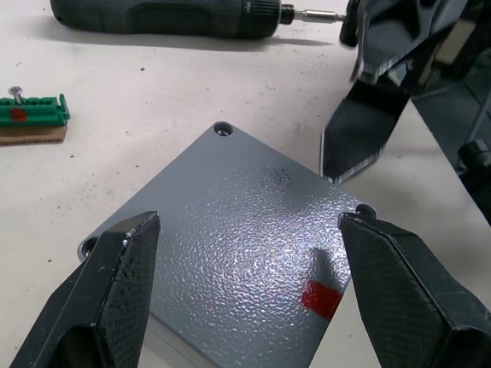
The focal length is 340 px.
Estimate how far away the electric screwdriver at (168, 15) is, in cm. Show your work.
True size ≈ 23.0 cm
Endpoints: (55, 15), (339, 15)
Size in pixels = 339 - 55 = 284 px
Distance = focal length · true size / size in pixels = 340 · 23.0 / 284 = 27.5 cm
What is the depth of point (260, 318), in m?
0.10
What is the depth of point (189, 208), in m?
0.11
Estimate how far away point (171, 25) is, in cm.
25.7
